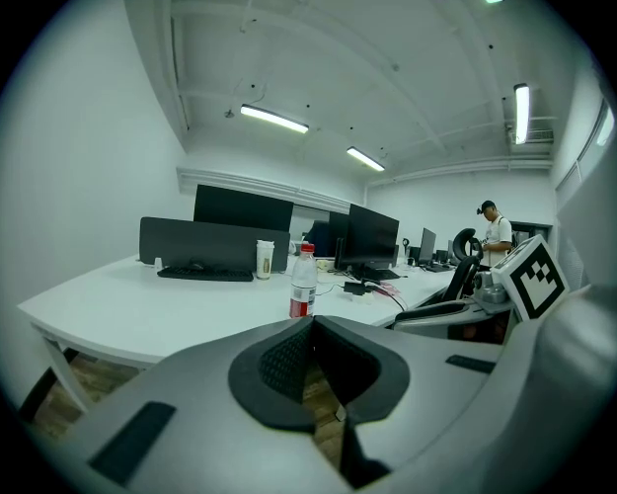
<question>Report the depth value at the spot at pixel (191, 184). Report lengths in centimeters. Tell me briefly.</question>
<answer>The spot at pixel (191, 184) sits 258.1 cm from the camera.</answer>
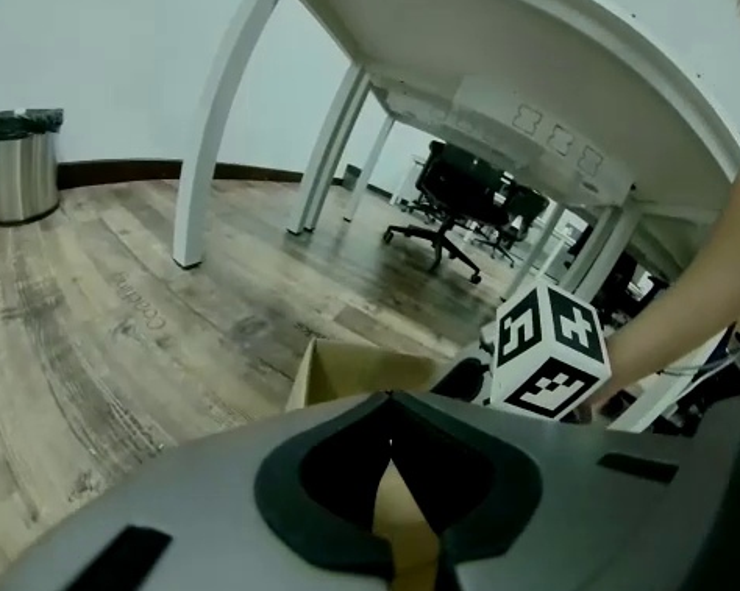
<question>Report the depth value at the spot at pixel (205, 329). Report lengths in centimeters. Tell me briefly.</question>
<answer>The spot at pixel (205, 329) sits 39.0 cm from the camera.</answer>
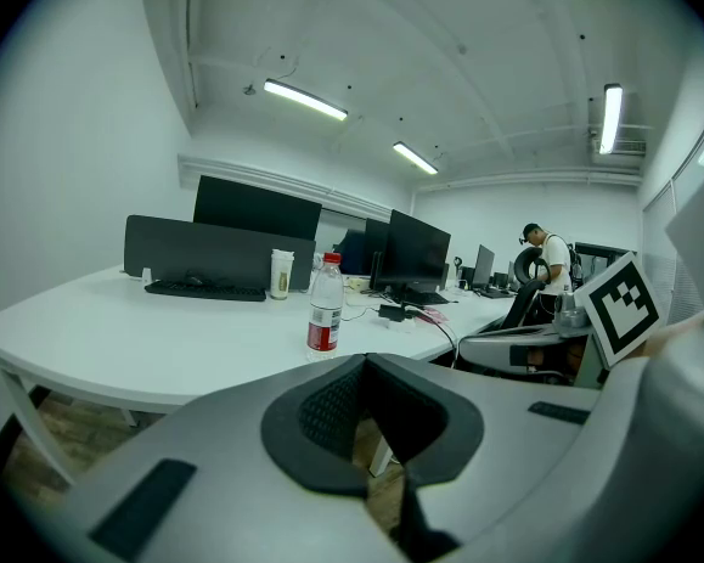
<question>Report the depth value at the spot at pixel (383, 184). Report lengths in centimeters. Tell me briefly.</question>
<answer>The spot at pixel (383, 184) sits 397.5 cm from the camera.</answer>
